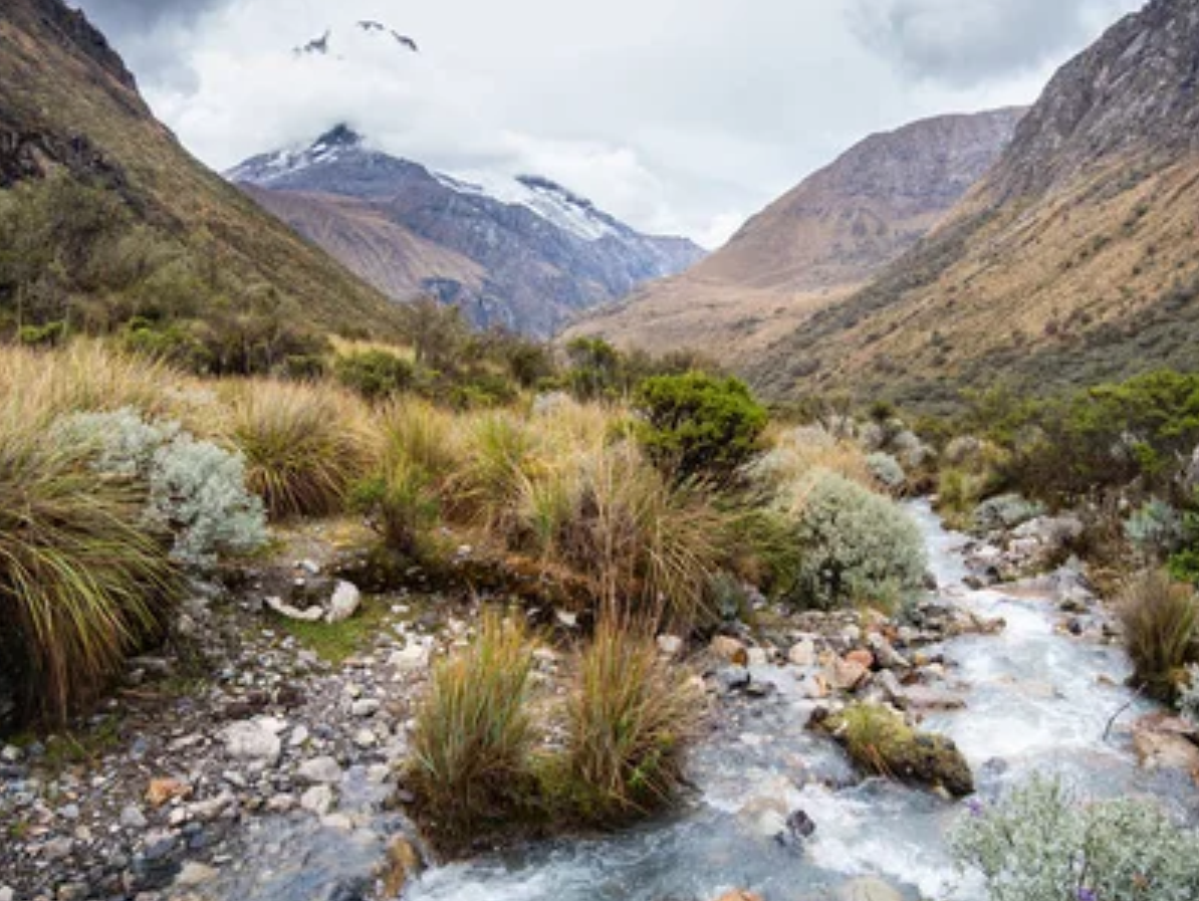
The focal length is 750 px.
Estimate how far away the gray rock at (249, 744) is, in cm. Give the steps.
Opposite edges: (223, 741), (282, 741)
Actual size ≈ 31.5 cm
Size in the image = 282 - 223 = 59 px
Distance = focal length · actual size / size in the image = 750 · 31.5 / 59 = 400.4 cm
